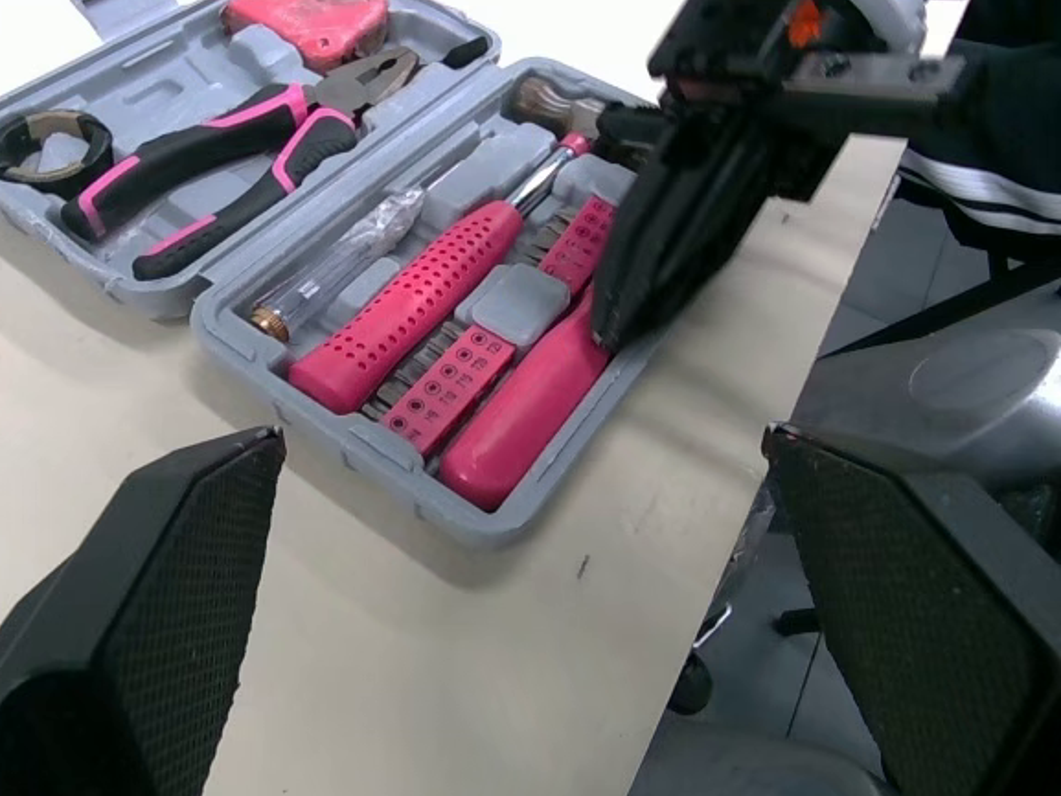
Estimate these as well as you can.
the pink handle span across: 2.1cm
